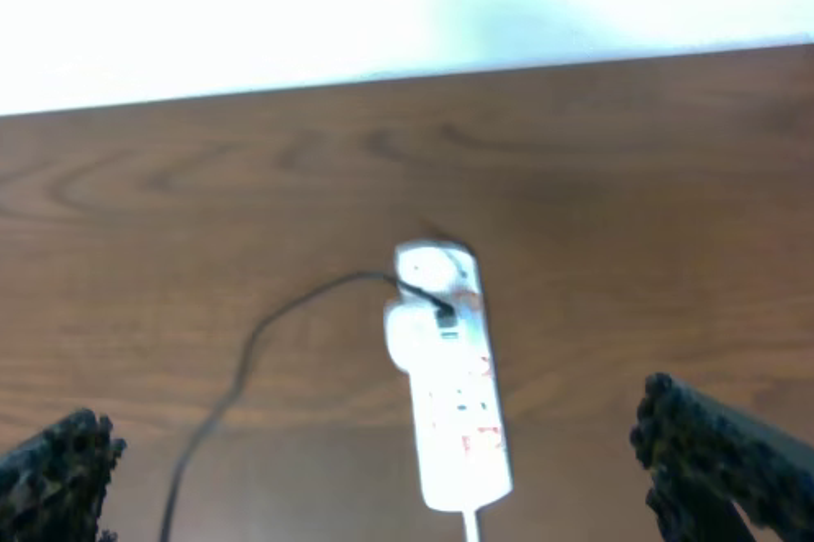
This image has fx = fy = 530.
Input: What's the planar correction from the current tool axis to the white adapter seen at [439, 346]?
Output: right by 65 millimeters; down by 166 millimeters
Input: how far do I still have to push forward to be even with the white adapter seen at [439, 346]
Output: 263 millimeters
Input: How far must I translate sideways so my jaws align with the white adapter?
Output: right by 65 millimeters
